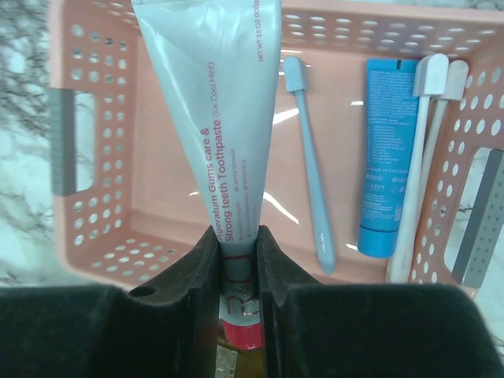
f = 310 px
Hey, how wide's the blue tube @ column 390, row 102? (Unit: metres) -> Maybe 0.031 m.
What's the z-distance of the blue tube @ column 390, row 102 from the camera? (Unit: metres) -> It's about 0.226 m away.
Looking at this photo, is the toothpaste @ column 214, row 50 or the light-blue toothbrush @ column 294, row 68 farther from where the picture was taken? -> The more distant is the light-blue toothbrush.
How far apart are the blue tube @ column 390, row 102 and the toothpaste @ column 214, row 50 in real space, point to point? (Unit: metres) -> About 0.170 m apart.
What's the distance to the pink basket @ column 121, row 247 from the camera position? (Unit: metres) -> 0.287 m or so.
